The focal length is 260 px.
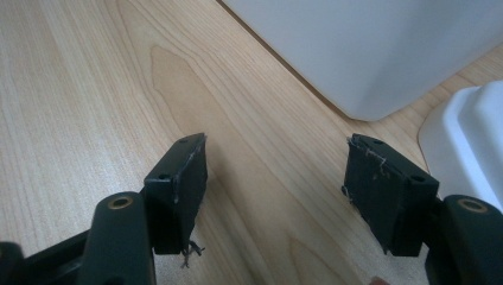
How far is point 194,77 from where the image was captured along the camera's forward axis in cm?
13.7

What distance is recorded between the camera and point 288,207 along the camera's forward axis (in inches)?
4.07

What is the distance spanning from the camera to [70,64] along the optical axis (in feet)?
0.465

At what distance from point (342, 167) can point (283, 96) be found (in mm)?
46

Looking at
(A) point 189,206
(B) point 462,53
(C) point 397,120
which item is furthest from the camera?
(C) point 397,120

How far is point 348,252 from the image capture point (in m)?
0.095

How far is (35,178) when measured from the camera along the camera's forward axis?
0.109 meters

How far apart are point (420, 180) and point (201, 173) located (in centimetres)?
6.3

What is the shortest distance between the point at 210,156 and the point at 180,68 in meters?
0.057

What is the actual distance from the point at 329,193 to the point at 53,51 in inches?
6.60

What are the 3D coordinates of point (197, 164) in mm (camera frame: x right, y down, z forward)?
(-17, 7, 81)

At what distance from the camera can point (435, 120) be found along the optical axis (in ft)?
0.361

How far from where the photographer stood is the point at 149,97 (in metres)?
0.130

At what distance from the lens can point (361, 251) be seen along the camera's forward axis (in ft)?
0.312

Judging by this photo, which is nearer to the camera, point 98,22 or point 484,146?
point 484,146

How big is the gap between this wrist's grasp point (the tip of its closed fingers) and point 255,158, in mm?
7

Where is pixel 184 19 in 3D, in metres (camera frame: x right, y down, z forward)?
(-0.041, -0.077, 0.161)

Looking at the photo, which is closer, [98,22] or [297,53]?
[297,53]

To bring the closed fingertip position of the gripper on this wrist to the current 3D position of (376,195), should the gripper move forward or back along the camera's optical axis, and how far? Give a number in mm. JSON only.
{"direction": "back", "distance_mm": 37}

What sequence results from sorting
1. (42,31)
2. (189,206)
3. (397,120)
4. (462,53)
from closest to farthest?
1. (189,206)
2. (462,53)
3. (397,120)
4. (42,31)

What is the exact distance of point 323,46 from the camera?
10.7cm

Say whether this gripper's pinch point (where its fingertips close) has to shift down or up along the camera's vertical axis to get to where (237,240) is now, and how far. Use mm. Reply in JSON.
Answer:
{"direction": "down", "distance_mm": 29}

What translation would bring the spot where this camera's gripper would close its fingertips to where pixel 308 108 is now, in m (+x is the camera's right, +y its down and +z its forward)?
(0.019, -0.025, 0.015)

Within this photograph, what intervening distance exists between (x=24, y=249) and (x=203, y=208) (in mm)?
67

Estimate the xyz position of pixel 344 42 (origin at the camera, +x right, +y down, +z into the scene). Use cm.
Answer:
(3.6, -3.8, 9.7)

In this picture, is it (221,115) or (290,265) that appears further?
(221,115)

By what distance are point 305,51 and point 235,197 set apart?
0.073m
